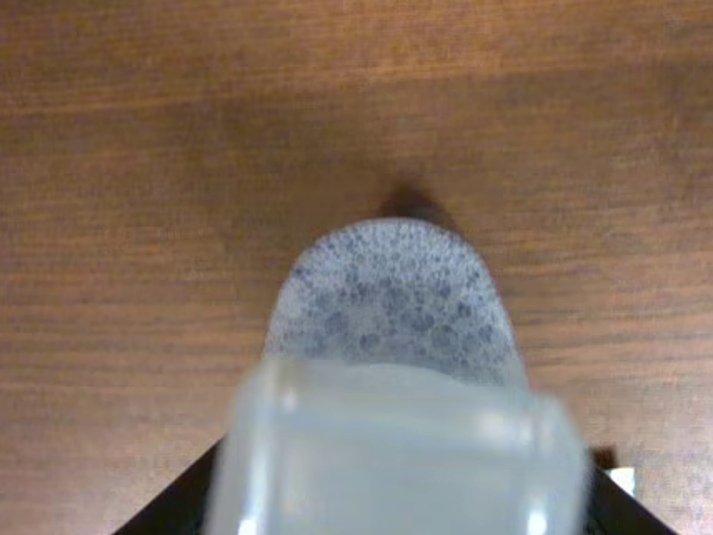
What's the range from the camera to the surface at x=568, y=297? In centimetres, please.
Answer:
approximately 17.8 centimetres
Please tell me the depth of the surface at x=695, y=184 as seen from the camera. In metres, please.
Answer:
approximately 0.167 metres
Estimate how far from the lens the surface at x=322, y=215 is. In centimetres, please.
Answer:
approximately 18.8 centimetres
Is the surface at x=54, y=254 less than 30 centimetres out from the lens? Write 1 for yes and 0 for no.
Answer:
1
